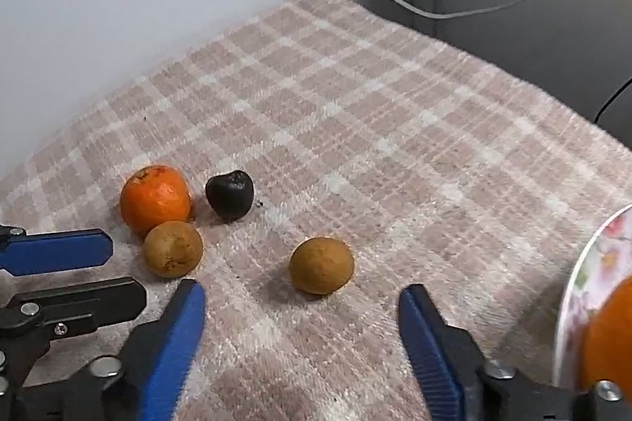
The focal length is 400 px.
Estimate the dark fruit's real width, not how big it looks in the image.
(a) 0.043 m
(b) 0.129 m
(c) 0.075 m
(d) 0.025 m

d

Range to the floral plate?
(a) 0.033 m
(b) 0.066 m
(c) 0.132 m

c

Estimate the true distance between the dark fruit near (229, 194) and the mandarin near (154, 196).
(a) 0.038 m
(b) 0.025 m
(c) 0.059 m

a

